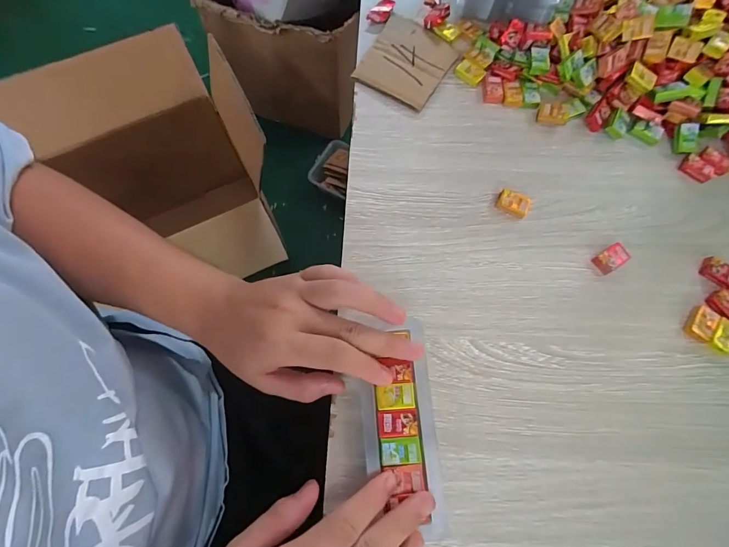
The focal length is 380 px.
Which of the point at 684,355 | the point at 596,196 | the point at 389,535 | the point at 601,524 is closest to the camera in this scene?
the point at 389,535

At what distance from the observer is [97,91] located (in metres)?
0.726

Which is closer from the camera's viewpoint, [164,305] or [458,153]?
[164,305]

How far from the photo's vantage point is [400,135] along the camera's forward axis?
1.173 ft

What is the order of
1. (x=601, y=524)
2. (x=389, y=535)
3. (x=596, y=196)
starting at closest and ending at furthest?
1. (x=389, y=535)
2. (x=601, y=524)
3. (x=596, y=196)

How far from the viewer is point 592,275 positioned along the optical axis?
318mm

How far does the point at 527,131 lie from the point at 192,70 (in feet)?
2.246

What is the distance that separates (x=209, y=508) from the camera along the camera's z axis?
0.364 meters

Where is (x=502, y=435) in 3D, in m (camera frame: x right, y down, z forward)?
(0.100, 0.117, 0.274)

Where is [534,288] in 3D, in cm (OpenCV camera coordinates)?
(14.0, 1.2, 31.2)

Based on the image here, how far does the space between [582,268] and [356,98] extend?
0.259 m

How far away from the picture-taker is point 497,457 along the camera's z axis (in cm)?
26.9

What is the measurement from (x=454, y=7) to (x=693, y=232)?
0.316 meters

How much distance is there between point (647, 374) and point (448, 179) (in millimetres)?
222

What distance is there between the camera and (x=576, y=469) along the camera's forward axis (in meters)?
0.269

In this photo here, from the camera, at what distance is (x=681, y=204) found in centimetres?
34.3

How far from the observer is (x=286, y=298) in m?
0.263

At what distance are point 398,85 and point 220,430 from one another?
0.397 metres

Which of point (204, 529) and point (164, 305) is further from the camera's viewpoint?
point (204, 529)

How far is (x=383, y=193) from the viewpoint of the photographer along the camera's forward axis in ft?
1.101

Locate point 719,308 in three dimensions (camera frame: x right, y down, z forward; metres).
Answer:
(0.285, 0.028, 0.304)

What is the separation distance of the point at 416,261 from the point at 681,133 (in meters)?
0.280

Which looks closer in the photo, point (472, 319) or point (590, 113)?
point (472, 319)
